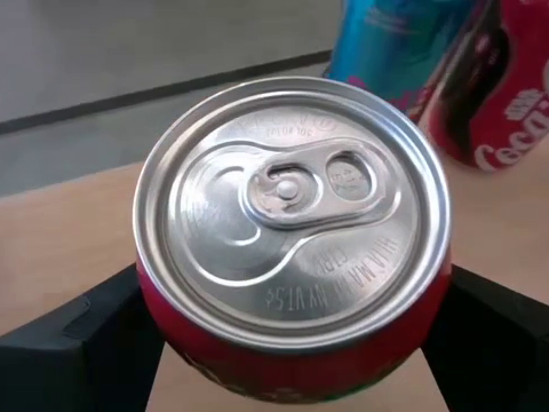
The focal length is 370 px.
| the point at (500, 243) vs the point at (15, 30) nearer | The point at (500, 243) |
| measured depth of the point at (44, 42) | 174.5 centimetres |
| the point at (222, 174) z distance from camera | 7.3 centimetres |
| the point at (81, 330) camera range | 6.0 centimetres |
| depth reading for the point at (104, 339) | 6.3 centimetres |
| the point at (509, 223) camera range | 23.4 centimetres |
